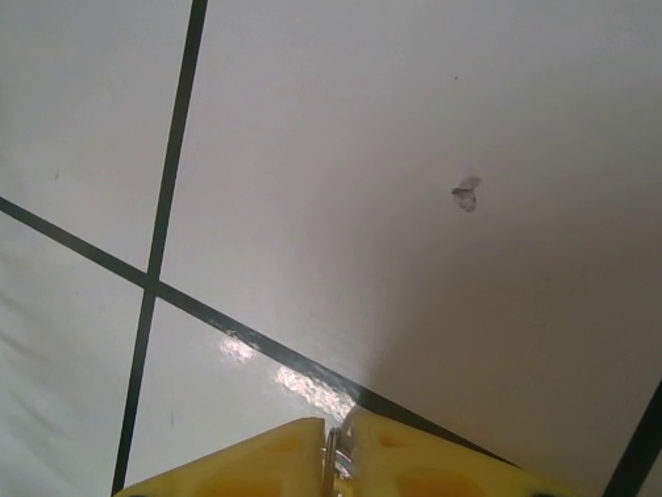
Give me the depth of the surface at (284, 297). [inches]

4.1 in

How much distance separates the camera from the surface at (431, 178) (inches)?

3.4 in

Taking depth into account, what's the distance between the surface at (46, 414) and the surface at (284, 297) (inches)?

3.7 in

Report the depth value at the surface at (46, 414). [inches]

5.8 in

Of the surface at (42, 450) and the surface at (157, 211), which lies nearer to the camera?

the surface at (157, 211)

Which is the more distant of the surface at (258, 49) and the surface at (573, 215)?

the surface at (258, 49)

Measure how far the surface at (431, 178) and the surface at (573, 215) are from each other. [inches]

0.9 in

